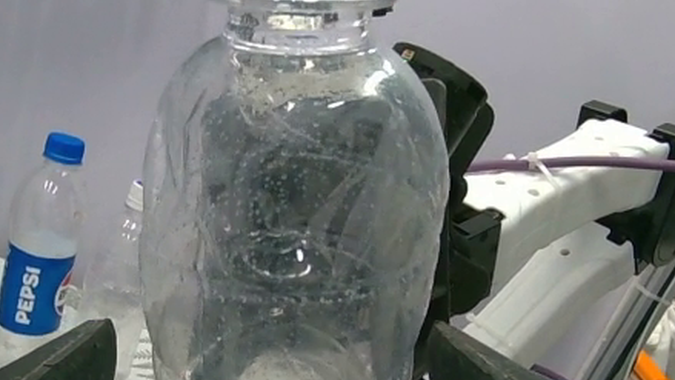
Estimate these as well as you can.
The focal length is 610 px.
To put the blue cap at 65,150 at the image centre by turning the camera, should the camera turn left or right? left
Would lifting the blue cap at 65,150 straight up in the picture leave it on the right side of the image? no
